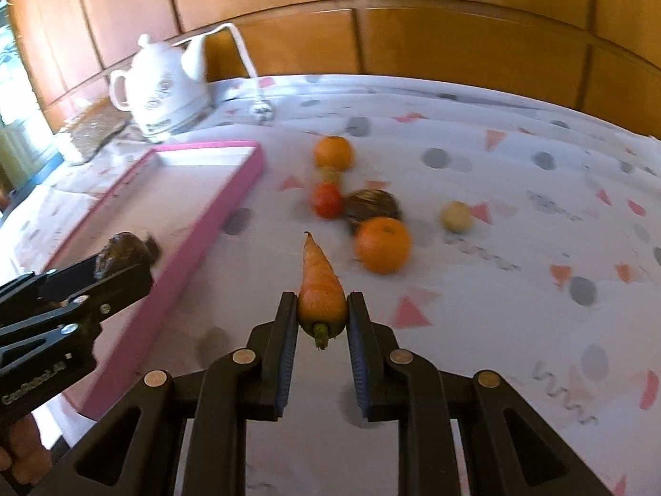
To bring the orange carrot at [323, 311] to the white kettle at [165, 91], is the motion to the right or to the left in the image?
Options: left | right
left
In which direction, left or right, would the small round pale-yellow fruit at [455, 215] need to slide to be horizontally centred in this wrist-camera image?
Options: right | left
left
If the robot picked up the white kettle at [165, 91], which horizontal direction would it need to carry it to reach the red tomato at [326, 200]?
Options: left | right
right
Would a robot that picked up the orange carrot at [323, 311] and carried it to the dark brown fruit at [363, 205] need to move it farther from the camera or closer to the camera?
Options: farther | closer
farther
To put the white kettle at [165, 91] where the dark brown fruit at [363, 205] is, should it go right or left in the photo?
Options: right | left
right
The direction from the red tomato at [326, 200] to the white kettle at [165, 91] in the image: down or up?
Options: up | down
up
